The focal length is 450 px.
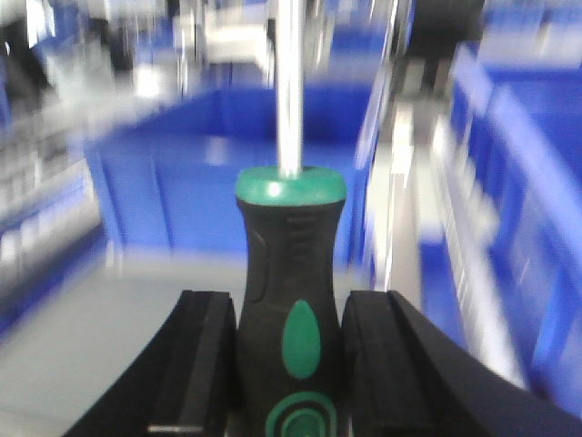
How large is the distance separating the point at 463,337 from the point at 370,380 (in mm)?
420

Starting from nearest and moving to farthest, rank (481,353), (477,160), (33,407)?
(33,407) < (481,353) < (477,160)

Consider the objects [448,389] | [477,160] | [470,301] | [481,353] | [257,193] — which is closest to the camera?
[448,389]

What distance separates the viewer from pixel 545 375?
1.237 feet

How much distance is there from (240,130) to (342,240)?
0.52m

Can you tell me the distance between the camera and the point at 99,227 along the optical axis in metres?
0.68

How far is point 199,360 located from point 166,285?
45.2 centimetres

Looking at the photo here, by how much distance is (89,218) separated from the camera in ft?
2.16

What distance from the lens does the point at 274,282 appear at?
10.1cm

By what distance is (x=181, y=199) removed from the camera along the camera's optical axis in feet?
1.74

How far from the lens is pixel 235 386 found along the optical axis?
0.10m

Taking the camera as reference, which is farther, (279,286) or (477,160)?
(477,160)

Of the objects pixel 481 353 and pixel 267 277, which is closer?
pixel 267 277

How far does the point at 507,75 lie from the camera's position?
2.995 ft

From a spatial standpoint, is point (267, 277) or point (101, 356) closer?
point (267, 277)

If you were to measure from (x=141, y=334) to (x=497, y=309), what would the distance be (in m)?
0.36

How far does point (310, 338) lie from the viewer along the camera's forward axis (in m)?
0.10

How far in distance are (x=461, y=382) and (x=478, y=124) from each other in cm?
71.0

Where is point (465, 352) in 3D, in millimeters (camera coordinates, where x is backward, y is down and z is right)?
(-86, 28, 33)

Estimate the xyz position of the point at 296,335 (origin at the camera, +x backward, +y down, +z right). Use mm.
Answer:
(-100, 29, 1)

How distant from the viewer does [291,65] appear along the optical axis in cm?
10.0

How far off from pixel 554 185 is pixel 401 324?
0.31 meters

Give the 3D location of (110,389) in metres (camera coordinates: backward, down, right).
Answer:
(-0.077, 0.032, -0.031)
